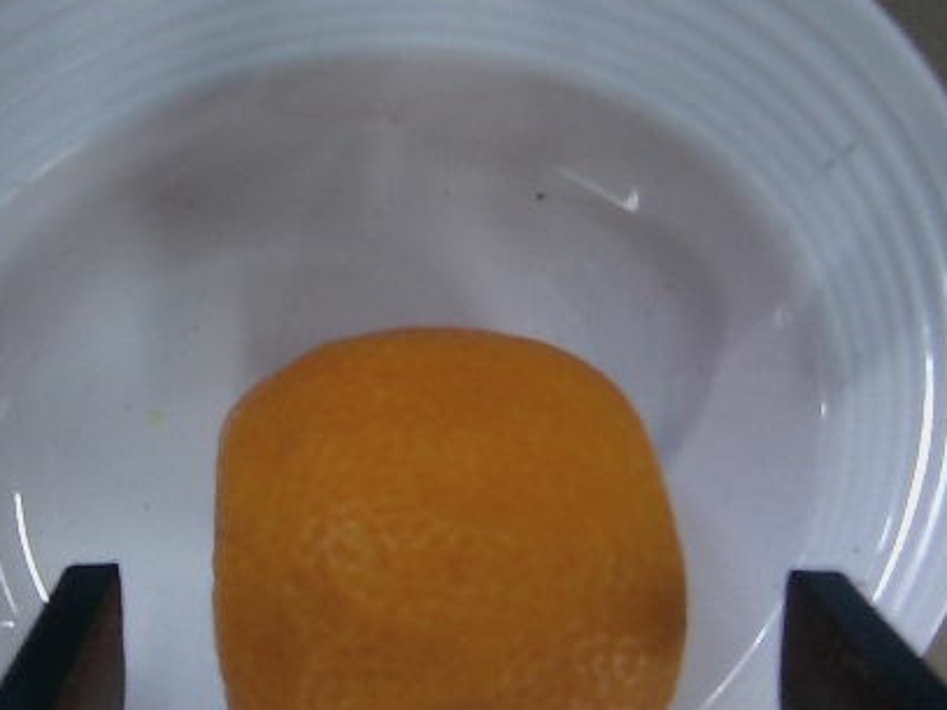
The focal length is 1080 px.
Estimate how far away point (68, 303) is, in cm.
16.5
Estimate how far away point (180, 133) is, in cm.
15.0
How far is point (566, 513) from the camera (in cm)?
14.4
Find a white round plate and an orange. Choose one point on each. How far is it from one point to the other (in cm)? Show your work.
White round plate: pixel (261, 94), depth: about 14.8 cm
Orange: pixel (447, 559), depth: about 13.9 cm
Gap in the image plane: about 6.6 cm
Depth gap = 14.8 - 13.9 = 0.9 cm
Total distance = sqrt(gap in the image plane^2 + depth gap^2) = sqrt(6.6^2 + 0.9^2) = 6.7 cm
